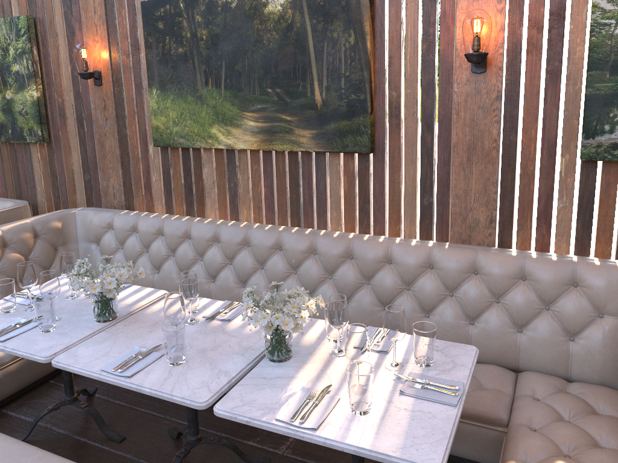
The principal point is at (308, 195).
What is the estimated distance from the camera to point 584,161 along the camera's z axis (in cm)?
271

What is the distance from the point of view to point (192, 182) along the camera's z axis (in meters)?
3.85

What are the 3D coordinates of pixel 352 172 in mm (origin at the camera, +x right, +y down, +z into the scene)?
(265, -140, 3279)

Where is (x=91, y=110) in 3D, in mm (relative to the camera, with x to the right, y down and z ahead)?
(-1678, -656, 4119)

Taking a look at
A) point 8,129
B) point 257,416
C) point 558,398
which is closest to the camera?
point 257,416

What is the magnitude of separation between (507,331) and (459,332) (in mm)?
243

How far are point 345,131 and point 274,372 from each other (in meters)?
1.57

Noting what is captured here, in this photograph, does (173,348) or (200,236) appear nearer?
(173,348)

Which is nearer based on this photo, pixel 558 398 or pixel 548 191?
pixel 558 398

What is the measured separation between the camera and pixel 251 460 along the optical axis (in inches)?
99.8

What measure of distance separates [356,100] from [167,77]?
139cm

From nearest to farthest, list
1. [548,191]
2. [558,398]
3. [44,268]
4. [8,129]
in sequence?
1. [558,398]
2. [548,191]
3. [44,268]
4. [8,129]

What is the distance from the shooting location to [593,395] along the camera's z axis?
247 cm

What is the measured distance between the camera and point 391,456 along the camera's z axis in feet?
5.21

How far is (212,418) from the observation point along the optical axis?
2892 millimetres

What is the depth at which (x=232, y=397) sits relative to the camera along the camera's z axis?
6.26 feet

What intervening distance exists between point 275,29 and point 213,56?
0.48 meters

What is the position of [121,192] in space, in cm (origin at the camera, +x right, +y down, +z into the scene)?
(-146, -2, 415)

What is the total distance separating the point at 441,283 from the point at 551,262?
568mm

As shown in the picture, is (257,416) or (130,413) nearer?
(257,416)

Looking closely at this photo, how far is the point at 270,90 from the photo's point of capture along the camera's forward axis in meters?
3.33

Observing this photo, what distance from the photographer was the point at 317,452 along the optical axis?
260 centimetres

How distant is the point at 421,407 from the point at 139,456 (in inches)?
61.2
